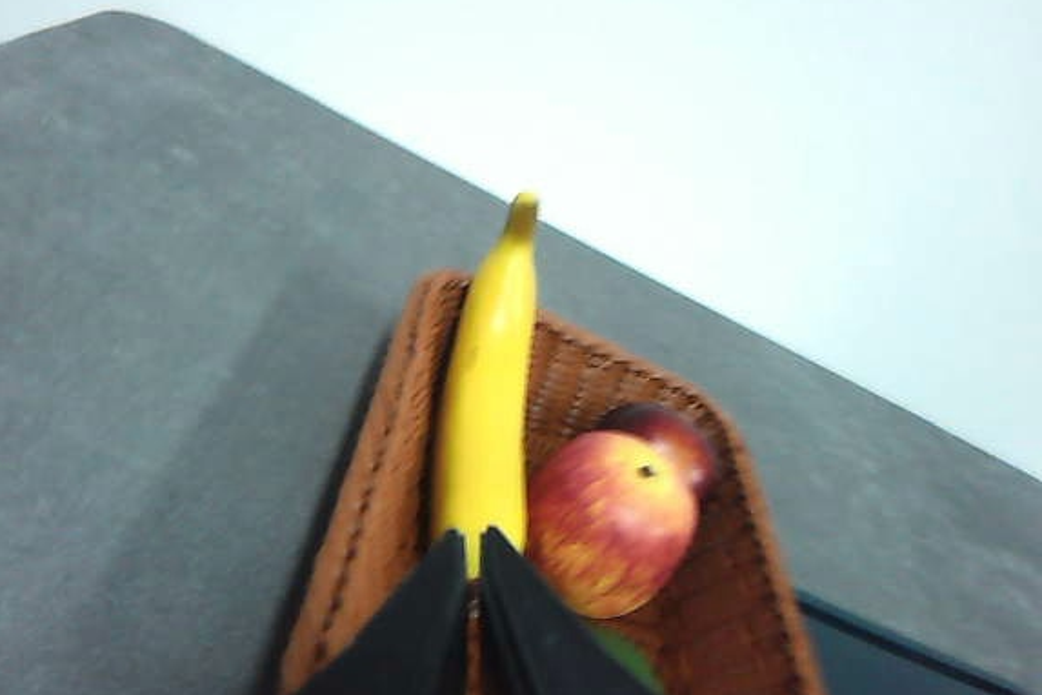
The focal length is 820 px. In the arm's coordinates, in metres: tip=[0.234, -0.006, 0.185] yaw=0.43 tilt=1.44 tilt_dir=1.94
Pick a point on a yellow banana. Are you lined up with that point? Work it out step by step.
Yellow banana: pixel (479, 484)
Going straight down, the gripper lands: below the image
Error right in the image ≈ 0.052 m
Error up in the image ≈ 0.163 m
Image right, in the arm's axes = (cos(yaw), sin(yaw)) = (cos(0.43), sin(0.43)) = (0.909, 0.417)
Image up, in the arm's axes = (-sin(yaw), cos(yaw)) = (-0.417, 0.909)
Move = error right * image right + error up * image up = 0.052 * (0.909, 0.417) + 0.163 * (-0.417, 0.909) = (-0.021, 0.170) m
Target = tip + move = (0.234, -0.006) + (-0.021, 0.170) = (0.213, 0.164) m
Distance to move = sqrt((-0.021)^2 + 0.170^2) = 0.171 m
Lined up (within 0.02 m)? 0.171 >= 0.02, so no
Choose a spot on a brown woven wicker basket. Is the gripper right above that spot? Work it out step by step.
Brown woven wicker basket: pixel (721, 634)
Going straight down, the gripper lands: below the image
Error right in the image ≈ 0.174 m
Error up in the image ≈ 0.154 m
Image right, in the arm's axes = (cos(yaw), sin(yaw)) = (cos(0.43), sin(0.43)) = (0.909, 0.417)
Image up, in the arm's axes = (-sin(yaw), cos(yaw)) = (-0.417, 0.909)
Move = error right * image right + error up * image up = 0.174 * (0.909, 0.417) + 0.154 * (-0.417, 0.909) = (0.094, 0.213) m
Target = tip + move = (0.234, -0.006) + (0.094, 0.213) = (0.328, 0.207) m
Distance to move = sqrt(0.094^2 + 0.213^2) = 0.233 m
Lined up (within 0.02 m)? 0.233 >= 0.02, so no
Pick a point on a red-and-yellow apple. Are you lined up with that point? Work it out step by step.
Red-and-yellow apple: pixel (611, 503)
Going straight down, the gripper lands: below the image
Error right in the image ≈ 0.102 m
Error up in the image ≈ 0.161 m
Image right, in the arm's axes = (cos(yaw), sin(yaw)) = (cos(0.43), sin(0.43)) = (0.909, 0.417)
Image up, in the arm's axes = (-sin(yaw), cos(yaw)) = (-0.417, 0.909)
Move = error right * image right + error up * image up = 0.102 * (0.909, 0.417) + 0.161 * (-0.417, 0.909) = (0.026, 0.189) m
Target = tip + move = (0.234, -0.006) + (0.026, 0.189) = (0.260, 0.183) m
Distance to move = sqrt(0.026^2 + 0.189^2) = 0.191 m
Lined up (within 0.02 m)? 0.191 >= 0.02, so no
